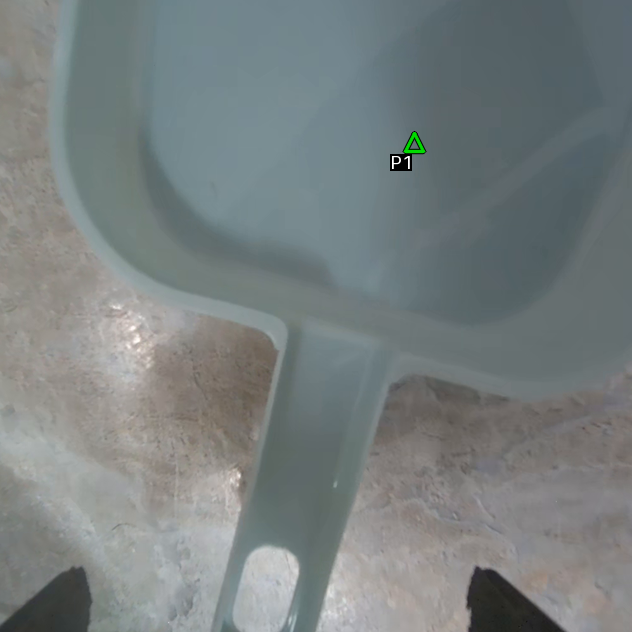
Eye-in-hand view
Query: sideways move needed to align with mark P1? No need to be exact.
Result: Probably 3cm to the right.
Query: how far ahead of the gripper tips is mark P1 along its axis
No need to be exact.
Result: About 4cm.
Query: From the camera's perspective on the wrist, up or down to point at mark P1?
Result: I'd say up.
